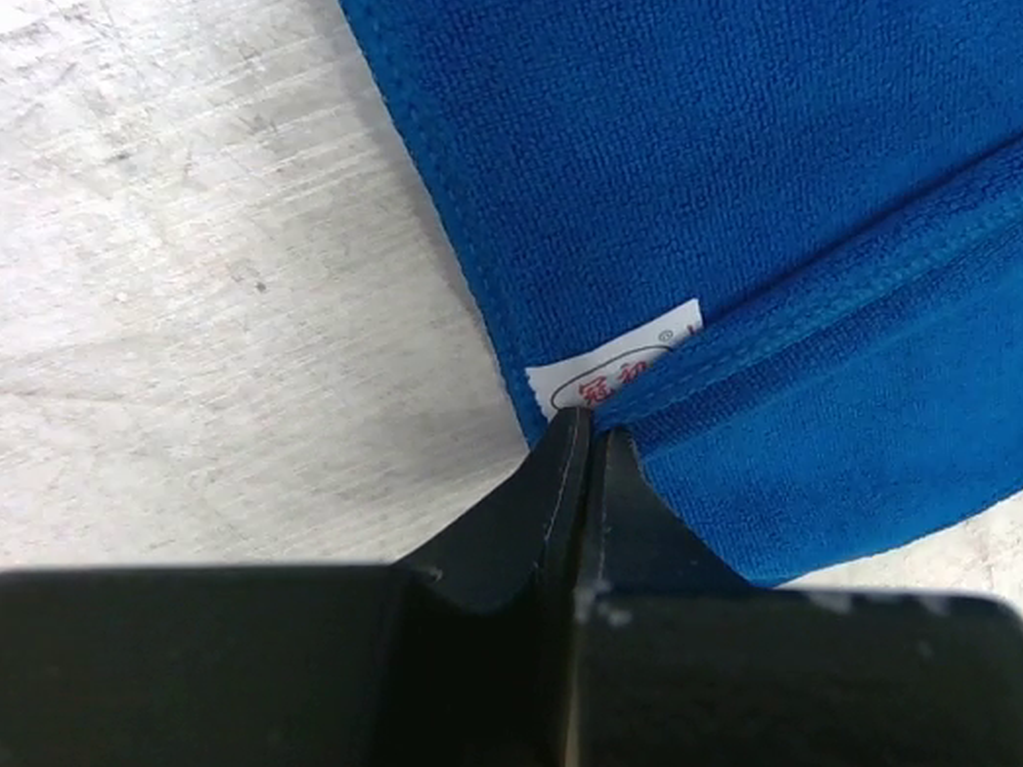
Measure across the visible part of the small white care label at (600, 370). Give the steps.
True size ≈ 3.3 cm
Endpoints: (537, 397), (699, 329)
Size in pixels = √((699 - 537)² + (397 - 329)²) = 176 px
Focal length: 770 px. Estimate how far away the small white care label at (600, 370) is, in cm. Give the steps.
Depth = focal length · true size / size in pixels = 770 · 3.3 / 176 = 14.4 cm
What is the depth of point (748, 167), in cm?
13.2
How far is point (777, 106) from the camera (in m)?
0.128
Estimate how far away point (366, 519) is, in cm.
15.2
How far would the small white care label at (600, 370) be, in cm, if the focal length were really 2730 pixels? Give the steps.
Depth = focal length · true size / size in pixels = 2730 · 3.3 / 176 = 51.2 cm
